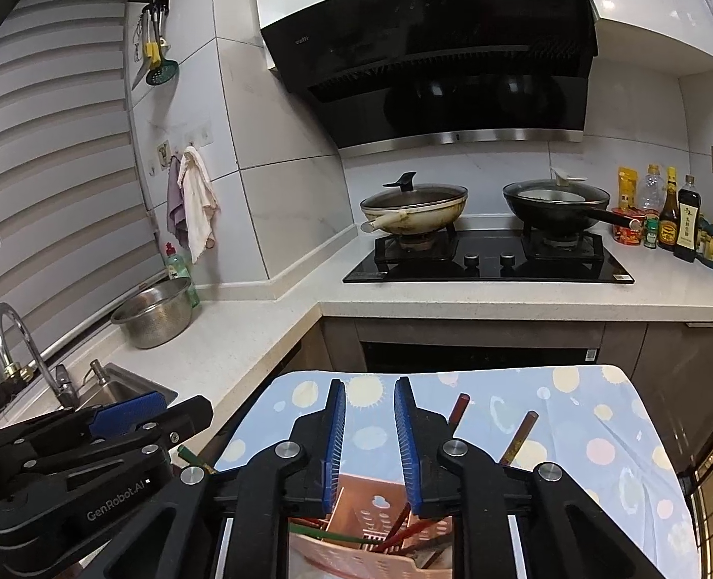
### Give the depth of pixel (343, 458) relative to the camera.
That's 392mm.

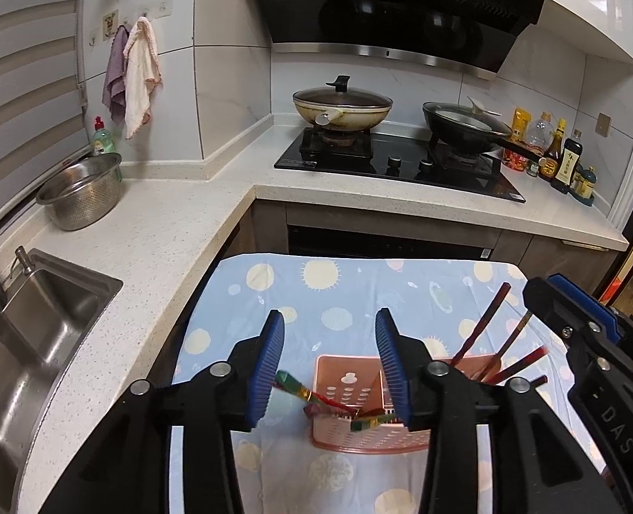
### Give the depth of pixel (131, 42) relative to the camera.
That's 409mm.

